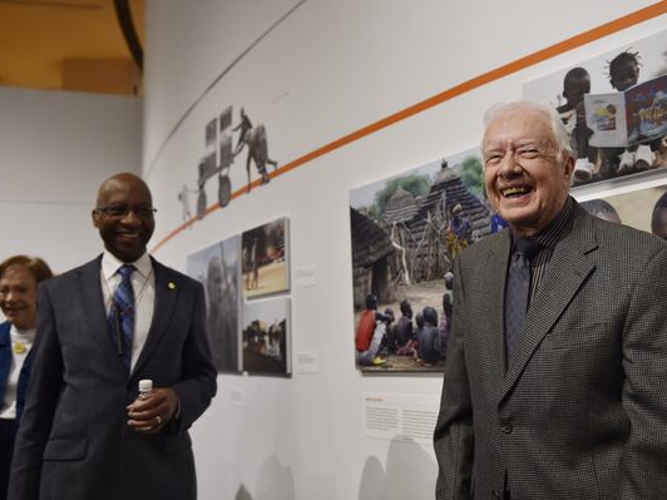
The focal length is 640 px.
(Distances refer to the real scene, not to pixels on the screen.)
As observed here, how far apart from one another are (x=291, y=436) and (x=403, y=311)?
1298 mm

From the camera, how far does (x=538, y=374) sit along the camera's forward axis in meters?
1.57

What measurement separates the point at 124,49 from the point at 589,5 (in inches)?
409

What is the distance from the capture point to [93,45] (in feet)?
36.0

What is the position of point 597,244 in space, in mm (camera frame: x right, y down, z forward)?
(660, -13, 1605)

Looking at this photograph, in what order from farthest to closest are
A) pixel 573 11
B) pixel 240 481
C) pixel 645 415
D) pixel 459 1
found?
1. pixel 240 481
2. pixel 459 1
3. pixel 573 11
4. pixel 645 415

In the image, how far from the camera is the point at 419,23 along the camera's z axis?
2925 millimetres

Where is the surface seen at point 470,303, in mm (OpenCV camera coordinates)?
(395, 155, 1851)

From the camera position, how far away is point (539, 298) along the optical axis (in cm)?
162

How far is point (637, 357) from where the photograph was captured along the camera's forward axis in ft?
4.74

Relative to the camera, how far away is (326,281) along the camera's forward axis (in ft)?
11.4

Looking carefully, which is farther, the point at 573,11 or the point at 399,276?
the point at 399,276

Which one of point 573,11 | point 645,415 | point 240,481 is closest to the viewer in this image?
point 645,415

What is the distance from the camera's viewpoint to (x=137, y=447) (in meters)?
2.47

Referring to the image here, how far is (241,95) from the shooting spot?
181 inches

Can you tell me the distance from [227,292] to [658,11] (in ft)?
10.7

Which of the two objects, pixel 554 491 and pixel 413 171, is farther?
pixel 413 171

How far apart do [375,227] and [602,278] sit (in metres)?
1.61

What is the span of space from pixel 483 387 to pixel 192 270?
392cm

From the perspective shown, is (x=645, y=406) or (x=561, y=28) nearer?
(x=645, y=406)

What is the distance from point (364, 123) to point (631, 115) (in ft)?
4.78

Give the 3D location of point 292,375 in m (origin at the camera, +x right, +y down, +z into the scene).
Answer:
(-0.24, 0.73, 3.74)

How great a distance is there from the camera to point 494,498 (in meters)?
1.69
